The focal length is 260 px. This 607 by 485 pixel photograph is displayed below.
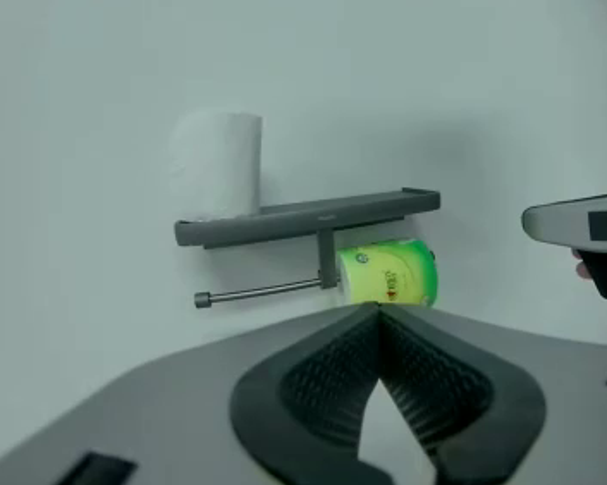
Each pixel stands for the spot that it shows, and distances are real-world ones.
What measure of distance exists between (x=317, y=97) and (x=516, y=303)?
1.863ft

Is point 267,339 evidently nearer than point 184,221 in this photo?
Yes

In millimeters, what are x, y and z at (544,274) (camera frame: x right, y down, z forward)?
(534, 105, 441)

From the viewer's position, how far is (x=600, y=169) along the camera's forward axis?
0.409 metres

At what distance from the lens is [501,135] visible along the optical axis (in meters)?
0.351

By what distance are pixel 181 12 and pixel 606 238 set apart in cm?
47.9

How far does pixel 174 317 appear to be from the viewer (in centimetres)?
36.6

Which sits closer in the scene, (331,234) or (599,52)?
(331,234)

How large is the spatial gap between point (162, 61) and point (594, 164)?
97.9cm

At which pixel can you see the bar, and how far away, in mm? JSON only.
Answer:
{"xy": [258, 294], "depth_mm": 291}

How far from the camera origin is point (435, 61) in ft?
1.011

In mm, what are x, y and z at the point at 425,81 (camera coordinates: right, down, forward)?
(179, -246, 316)

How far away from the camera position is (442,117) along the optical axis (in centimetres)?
33.4

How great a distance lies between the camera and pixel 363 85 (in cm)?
31.1

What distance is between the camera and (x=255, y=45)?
0.284m

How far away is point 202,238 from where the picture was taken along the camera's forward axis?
246 mm

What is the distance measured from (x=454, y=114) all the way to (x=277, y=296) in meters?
0.393

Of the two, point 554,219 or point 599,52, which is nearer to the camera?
point 554,219
